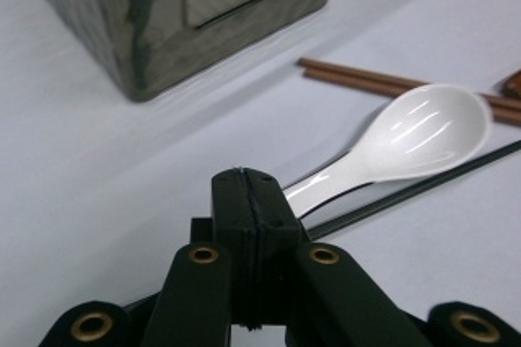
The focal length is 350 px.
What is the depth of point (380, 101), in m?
0.195
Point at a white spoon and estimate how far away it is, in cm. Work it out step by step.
Pixel: (429, 131)
Edges: (293, 184), (487, 106)
Apparent size = sqrt((487 - 293)^2 + (184 - 106)^2) = 209 px
True size ≈ 10.0 cm
Depth = focal length * true size / apparent size = 350 * 10.0 / 209 = 16.7 cm
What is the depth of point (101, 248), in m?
0.154
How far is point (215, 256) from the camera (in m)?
0.069
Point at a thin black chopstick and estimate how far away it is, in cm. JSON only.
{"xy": [332, 225], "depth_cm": 16.0}
